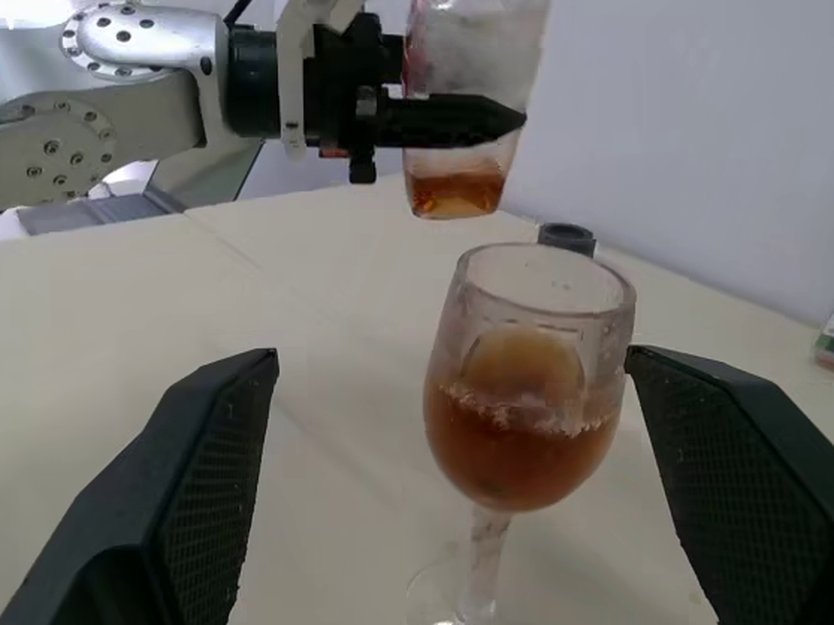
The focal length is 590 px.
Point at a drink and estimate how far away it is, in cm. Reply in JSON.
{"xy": [516, 426], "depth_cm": 18.9}
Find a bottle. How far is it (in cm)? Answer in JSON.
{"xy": [480, 3], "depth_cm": 23.6}
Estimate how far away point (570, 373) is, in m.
0.185
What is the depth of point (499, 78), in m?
0.257
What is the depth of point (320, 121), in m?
0.267
